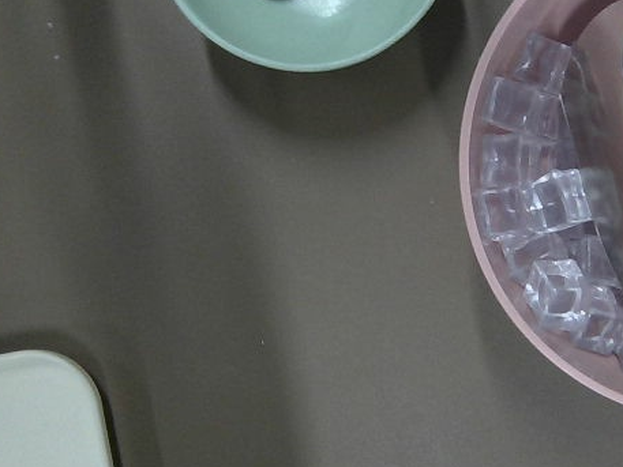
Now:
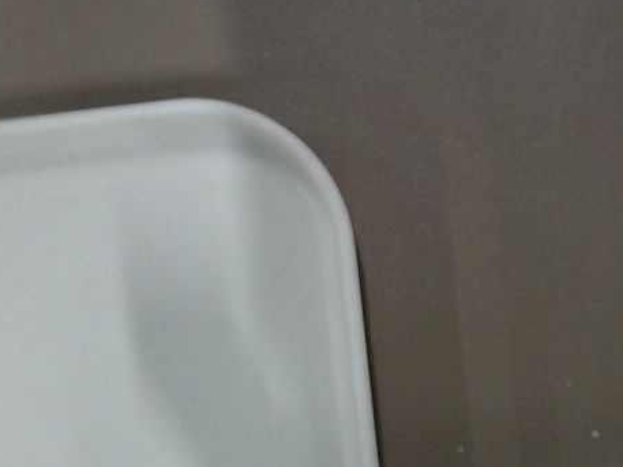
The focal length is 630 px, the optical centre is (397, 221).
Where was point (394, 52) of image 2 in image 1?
[118, 311]
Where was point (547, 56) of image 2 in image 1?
[185, 309]
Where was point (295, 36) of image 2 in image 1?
[73, 307]
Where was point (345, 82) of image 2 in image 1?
[97, 326]
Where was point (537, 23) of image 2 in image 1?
[180, 295]
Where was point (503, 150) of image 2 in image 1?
[170, 351]
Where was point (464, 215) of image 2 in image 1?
[156, 381]
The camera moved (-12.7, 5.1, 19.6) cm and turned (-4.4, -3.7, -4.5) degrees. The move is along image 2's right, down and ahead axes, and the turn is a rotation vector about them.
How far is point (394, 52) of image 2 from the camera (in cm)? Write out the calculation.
Same point in image 1: (118, 311)
Lens distortion: small
Corrected for the turn = (118, 311) rotated by (4.4, 3.7, 4.5) degrees = (163, 241)
Shift in x = 163 - 394 = -231 px
Pixels from centre = 163 - 397 = -234 px
Depth = (focal length × move right - pixels from centre × move ahead) / shift = (630 × (-12.7) - (-234) × 19.6) / (-231) = (-8001 - (-4586.4)) / (-231) = -3414.6 / (-231) = 14.8 cm
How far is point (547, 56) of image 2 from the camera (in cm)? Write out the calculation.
Same point in image 1: (185, 309)
Lens distortion: small
Corrected for the turn = (185, 309) rotated by (4.4, 3.7, 4.5) degrees = (226, 244)
Shift in x = 226 - 547 = -321 px
Pixels from centre = 226 - 397 = -171 px
Depth = (focal length × move right - pixels from centre × move ahead) / shift = (630 × (-12.7) - (-171) × 19.6) / (-321) = (-8001 - (-3351.6)) / (-321) = -4649.4 / (-321) = 14.5 cm
